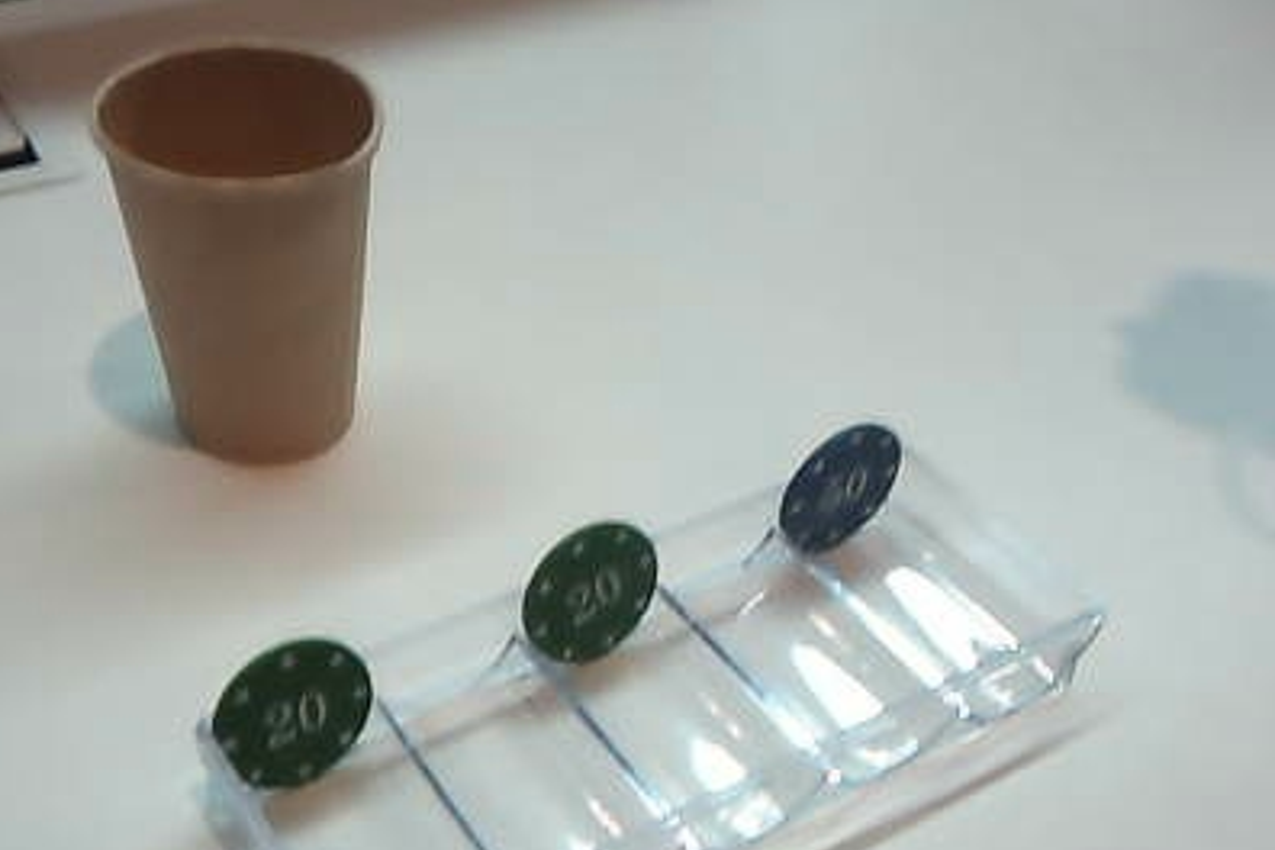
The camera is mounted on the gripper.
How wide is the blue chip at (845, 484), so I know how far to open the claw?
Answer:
I'd say 4.1cm.
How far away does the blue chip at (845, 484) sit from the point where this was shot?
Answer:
It's roughly 39.0cm from the lens.
